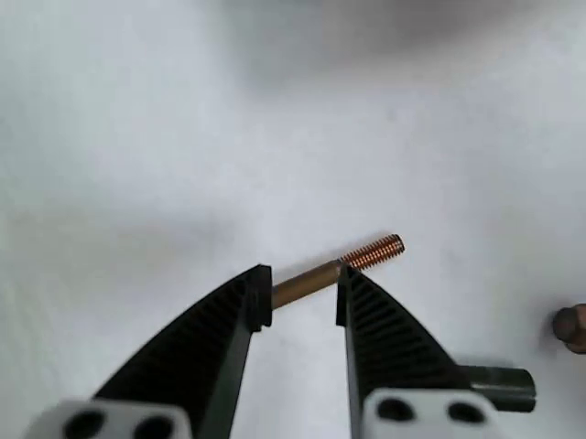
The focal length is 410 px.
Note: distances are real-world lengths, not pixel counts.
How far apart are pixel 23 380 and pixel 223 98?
0.170 m

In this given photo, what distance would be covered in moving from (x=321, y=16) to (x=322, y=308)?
12.8 cm

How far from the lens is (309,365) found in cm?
19.4

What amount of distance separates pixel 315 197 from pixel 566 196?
107mm

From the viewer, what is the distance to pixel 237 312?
11.0 cm

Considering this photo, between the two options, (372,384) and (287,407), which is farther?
(287,407)

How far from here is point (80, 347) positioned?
0.201 meters

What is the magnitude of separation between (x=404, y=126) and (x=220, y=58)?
0.281 feet

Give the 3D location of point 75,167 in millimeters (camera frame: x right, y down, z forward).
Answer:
(-100, -23, 191)

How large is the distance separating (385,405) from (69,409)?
0.184 feet

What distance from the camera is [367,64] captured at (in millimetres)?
177

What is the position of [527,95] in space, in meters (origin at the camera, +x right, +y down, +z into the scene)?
(0.098, -0.052, 0.174)

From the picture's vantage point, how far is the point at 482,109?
0.176 m

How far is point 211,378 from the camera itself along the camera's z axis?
0.087 metres

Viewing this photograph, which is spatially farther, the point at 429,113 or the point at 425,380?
the point at 429,113

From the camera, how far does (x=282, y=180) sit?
18.5cm

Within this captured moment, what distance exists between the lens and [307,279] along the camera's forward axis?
0.603 feet

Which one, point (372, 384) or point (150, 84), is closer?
point (372, 384)

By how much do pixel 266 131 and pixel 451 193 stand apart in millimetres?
85

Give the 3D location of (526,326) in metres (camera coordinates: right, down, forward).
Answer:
(0.103, 0.048, 0.184)

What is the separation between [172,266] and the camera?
7.60 inches

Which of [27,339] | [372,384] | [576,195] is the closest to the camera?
[372,384]

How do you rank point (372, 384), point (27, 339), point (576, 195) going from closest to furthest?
point (372, 384), point (576, 195), point (27, 339)
